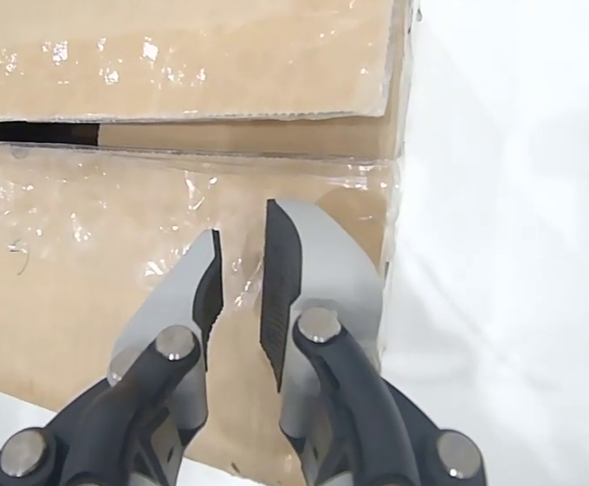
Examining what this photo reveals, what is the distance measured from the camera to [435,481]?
67 millimetres

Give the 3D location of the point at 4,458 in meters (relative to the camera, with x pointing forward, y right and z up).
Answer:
(0.063, -0.046, -0.034)

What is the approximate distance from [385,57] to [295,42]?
1.05 inches

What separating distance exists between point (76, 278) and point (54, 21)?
0.10 metres

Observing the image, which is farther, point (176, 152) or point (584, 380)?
point (584, 380)

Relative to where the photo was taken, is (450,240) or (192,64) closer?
(192,64)

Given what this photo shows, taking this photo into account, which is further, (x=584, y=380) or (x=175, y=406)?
(x=584, y=380)

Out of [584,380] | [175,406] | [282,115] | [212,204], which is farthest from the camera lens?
[584,380]

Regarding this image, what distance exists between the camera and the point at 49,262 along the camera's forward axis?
0.17m

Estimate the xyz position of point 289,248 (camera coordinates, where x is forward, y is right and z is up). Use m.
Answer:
(0.105, -0.002, -0.002)

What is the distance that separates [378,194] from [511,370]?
0.694 feet

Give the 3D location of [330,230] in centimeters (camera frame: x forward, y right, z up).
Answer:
(10.5, 0.8, 0.2)

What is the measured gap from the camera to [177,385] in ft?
0.25

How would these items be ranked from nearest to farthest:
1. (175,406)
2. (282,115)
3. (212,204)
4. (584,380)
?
(175,406)
(282,115)
(212,204)
(584,380)

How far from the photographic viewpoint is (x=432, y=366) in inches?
11.57

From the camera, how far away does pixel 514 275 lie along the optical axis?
0.28 metres

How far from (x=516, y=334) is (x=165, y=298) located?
0.25 m

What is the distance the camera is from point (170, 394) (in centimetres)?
7.7

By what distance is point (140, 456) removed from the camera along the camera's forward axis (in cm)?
6.8

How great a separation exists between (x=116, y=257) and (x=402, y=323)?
0.663ft

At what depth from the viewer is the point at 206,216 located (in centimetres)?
15.1

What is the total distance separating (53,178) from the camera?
16.6 centimetres

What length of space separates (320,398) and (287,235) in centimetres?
4.1
